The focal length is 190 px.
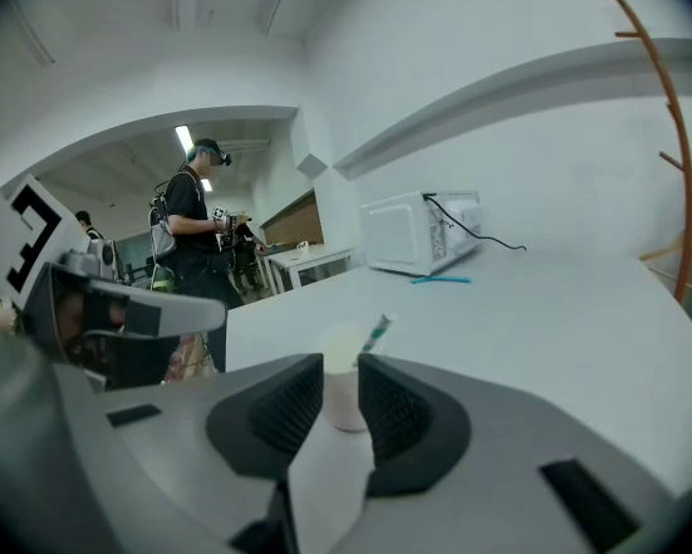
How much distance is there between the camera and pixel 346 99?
1082 mm

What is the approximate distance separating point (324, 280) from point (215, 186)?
5.776 m

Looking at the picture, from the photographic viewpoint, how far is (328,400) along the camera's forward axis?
0.166 meters

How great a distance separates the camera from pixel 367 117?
1.006 metres

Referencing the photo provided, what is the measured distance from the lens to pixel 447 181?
2.938ft

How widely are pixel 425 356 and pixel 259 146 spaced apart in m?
4.087

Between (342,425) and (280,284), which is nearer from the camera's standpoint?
(342,425)

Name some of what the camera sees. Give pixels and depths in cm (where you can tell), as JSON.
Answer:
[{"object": "cup", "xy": [343, 396], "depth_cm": 16.0}, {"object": "striped straw", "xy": [377, 331]}]

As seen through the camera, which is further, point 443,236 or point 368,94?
point 368,94

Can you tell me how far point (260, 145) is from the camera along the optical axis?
9.442ft

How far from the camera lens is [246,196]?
192.62 inches

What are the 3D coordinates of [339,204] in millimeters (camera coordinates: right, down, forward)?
(-53, -646, 1605)

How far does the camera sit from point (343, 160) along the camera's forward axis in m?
1.384

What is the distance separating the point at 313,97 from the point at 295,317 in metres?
1.960

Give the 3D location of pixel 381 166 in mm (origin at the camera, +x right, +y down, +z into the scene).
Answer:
(267, -808, 1252)

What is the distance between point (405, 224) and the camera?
1.738 ft

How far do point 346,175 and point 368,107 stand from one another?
0.661 m

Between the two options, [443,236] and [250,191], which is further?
[250,191]
